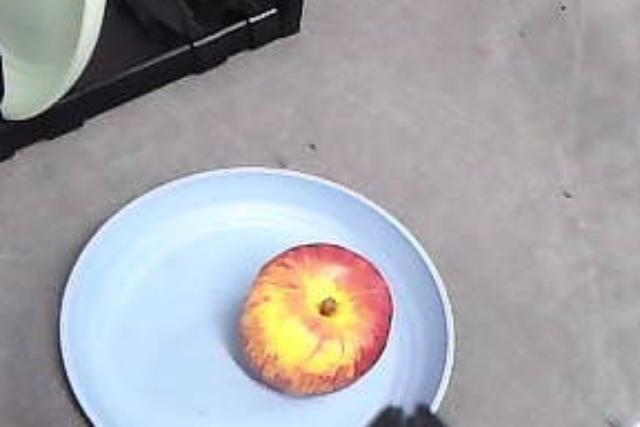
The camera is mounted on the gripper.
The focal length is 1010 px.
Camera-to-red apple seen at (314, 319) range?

Approximately 19.6 inches.

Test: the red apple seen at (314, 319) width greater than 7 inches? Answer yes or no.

no

